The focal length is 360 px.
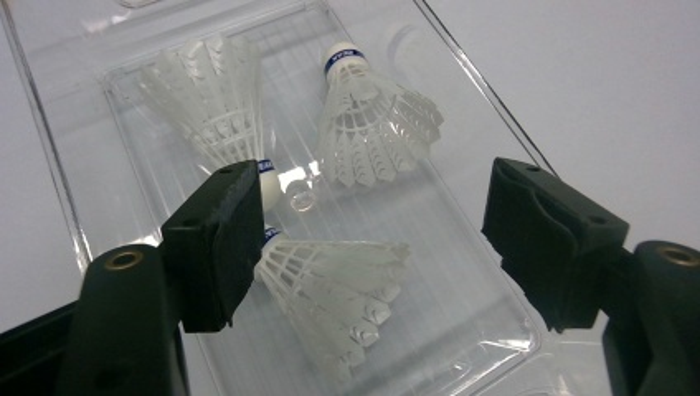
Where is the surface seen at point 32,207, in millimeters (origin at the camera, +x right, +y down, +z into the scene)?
(-168, 5, 188)

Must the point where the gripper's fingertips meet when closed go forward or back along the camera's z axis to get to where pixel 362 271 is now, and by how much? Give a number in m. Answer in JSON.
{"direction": "forward", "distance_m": 0.018}

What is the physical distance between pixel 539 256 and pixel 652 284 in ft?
0.078

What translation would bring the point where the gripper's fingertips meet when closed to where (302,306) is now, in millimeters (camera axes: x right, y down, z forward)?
(-28, 34, 22)

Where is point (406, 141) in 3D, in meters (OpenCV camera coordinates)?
(0.033, -0.032, 0.203)

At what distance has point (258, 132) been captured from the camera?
6.71 inches

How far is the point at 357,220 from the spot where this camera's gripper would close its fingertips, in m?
0.084

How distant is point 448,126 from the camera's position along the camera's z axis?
0.725ft

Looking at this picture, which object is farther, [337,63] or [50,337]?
[337,63]

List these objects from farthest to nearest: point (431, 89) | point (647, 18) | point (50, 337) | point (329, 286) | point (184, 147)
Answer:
point (647, 18) → point (431, 89) → point (184, 147) → point (329, 286) → point (50, 337)

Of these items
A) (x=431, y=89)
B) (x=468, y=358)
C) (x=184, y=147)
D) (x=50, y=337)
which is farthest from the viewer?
(x=431, y=89)

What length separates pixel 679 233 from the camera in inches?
8.12

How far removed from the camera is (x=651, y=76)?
0.802ft

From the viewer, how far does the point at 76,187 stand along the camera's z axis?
0.193 metres

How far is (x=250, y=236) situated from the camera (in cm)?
9.6

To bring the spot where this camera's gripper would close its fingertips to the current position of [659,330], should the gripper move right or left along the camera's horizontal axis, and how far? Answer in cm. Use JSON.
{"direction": "right", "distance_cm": 3.9}

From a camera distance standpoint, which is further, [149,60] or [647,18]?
[647,18]

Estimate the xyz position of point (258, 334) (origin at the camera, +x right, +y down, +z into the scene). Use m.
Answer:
(-0.044, 0.067, 0.174)

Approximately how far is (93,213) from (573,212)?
216 millimetres

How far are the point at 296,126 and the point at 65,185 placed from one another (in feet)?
0.427

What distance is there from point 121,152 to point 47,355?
16.6cm

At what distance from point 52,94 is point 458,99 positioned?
0.811 feet

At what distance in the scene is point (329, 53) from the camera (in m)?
0.200

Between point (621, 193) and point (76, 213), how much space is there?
30.9 cm

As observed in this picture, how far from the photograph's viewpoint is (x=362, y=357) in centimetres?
16.9

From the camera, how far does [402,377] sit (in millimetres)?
172
